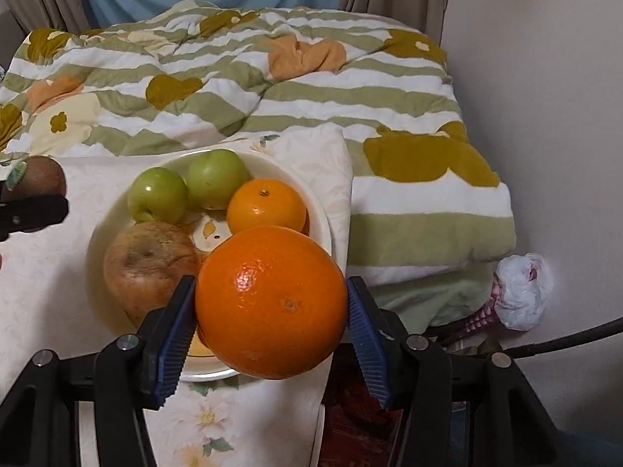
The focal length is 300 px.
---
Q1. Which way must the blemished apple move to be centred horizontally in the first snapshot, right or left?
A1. Right.

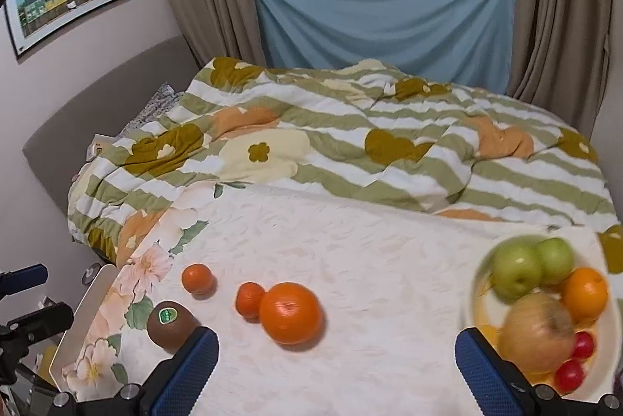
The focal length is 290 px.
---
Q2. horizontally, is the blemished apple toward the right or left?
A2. Right.

